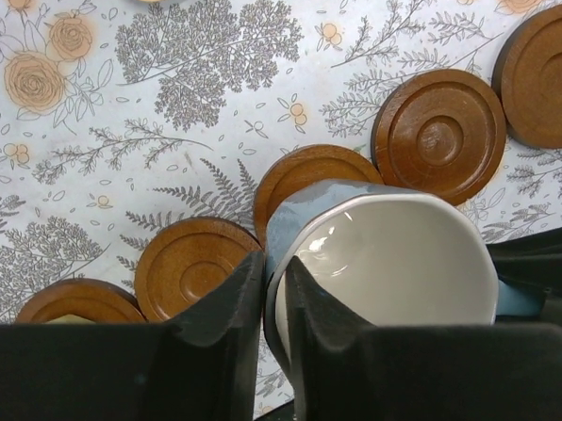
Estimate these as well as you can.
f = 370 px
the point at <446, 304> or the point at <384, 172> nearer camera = point at <446, 304>
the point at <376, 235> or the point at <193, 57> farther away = point at <193, 57>
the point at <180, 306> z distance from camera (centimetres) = 30
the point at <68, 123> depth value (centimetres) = 27
